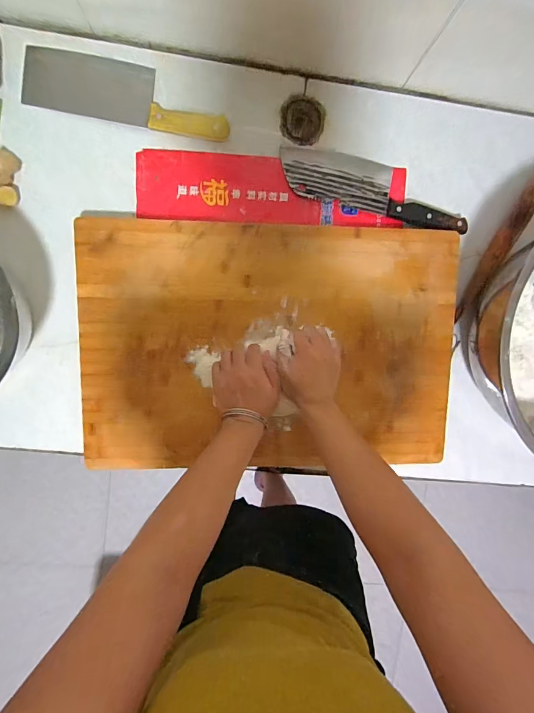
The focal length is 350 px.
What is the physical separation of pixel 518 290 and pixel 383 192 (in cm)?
24.1

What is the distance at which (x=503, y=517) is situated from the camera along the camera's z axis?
1.467 metres

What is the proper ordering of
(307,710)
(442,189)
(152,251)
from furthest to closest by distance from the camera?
(442,189)
(152,251)
(307,710)

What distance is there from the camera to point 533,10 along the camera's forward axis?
20.10 inches

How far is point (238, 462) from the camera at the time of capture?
425 mm

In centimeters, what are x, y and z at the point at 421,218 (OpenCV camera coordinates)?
(23.6, -21.1, 53.6)

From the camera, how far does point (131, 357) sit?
526 mm

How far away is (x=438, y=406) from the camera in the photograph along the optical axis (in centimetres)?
56.3

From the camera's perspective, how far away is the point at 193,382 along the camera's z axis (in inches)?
20.93

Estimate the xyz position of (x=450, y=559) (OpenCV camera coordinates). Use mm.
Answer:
(165, 183, 316)

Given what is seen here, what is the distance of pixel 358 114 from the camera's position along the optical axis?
1.744ft

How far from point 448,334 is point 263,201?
1.155 feet

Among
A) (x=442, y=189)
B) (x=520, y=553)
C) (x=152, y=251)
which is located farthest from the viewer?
(x=520, y=553)

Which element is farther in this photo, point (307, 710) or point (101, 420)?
point (101, 420)

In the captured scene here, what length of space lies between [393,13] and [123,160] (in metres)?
0.422

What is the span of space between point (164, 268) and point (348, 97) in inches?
14.88

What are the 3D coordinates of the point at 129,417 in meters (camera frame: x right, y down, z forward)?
(-0.210, 0.093, 0.537)

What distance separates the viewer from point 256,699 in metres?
0.223

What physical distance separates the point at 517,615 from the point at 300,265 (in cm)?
179.2

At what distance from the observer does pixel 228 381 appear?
0.469 m

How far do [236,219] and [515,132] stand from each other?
18.30 inches

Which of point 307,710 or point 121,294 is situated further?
point 121,294

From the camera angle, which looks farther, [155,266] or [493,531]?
[493,531]
